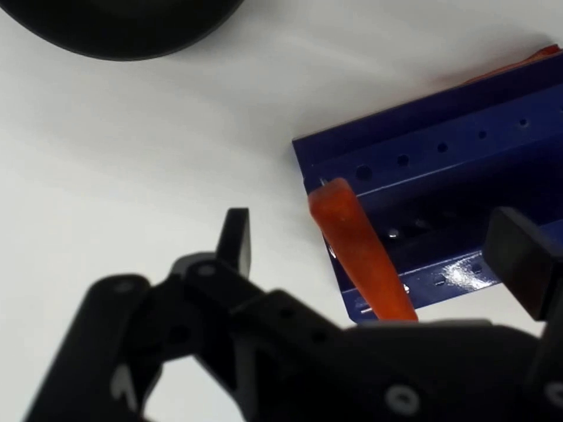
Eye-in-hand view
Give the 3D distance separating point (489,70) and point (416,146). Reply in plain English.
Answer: The actual distance between point (489,70) and point (416,146) is close to 6.1 in.
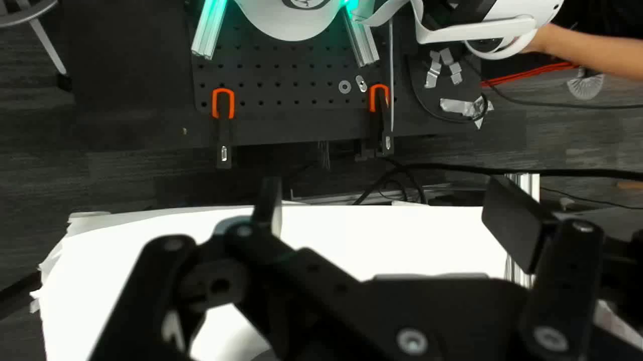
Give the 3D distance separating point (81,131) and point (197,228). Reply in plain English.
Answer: The actual distance between point (81,131) and point (197,228) is close to 7.7 in.
